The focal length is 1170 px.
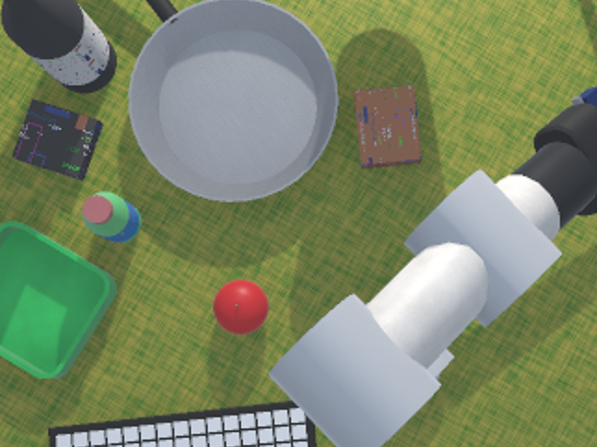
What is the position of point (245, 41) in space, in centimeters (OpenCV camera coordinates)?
(-6.2, -21.6, 141.2)

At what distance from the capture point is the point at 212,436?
1.342 m

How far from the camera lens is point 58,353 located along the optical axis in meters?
1.382

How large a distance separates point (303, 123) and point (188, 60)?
6.13 inches

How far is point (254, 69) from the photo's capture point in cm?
140.7

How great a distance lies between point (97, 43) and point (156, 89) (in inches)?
4.02

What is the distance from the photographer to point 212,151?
139.8 cm

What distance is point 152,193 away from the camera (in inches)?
55.15

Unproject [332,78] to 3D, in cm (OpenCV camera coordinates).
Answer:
(4.0, -16.7, 135.8)

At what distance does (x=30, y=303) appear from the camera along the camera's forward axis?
1.392 meters

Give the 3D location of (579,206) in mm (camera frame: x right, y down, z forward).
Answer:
(263, -16, 1076)

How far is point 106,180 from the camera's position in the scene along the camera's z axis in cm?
140.7

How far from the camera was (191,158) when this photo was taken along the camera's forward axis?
1.399 metres

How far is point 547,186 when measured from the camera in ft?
3.443
